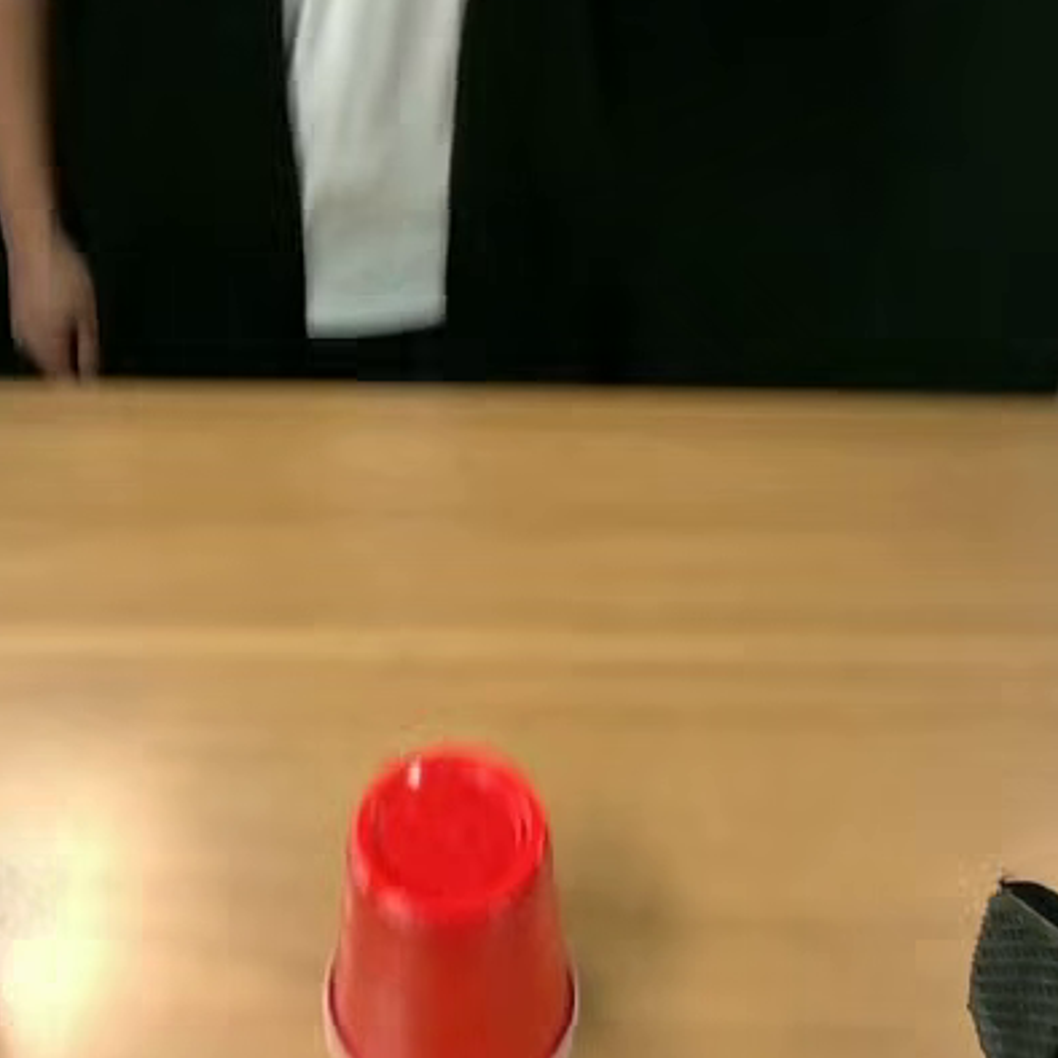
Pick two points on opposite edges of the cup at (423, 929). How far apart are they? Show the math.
Real size: about 7.2 cm
Edge pixels: (342, 929), (559, 929)
Size in the image = 559 - 342 = 217 px
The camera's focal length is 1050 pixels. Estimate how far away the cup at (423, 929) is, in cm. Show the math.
Depth = focal length * real size / size in the image = 1050 * 7.2 / 217 = 34.8 cm
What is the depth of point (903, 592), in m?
0.570
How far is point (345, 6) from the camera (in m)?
0.607
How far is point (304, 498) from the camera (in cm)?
62.3
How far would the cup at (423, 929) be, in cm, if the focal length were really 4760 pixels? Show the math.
Depth = focal length * real size / size in the image = 4760 * 7.2 / 217 = 157.9 cm
